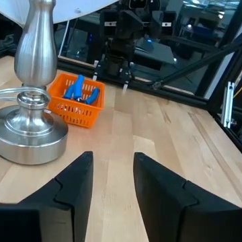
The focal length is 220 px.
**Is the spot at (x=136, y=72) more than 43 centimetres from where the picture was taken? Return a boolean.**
True

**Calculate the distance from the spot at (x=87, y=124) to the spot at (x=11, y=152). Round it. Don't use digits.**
Eighteen centimetres

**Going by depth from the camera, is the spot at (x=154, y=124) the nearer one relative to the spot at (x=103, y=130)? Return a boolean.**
False

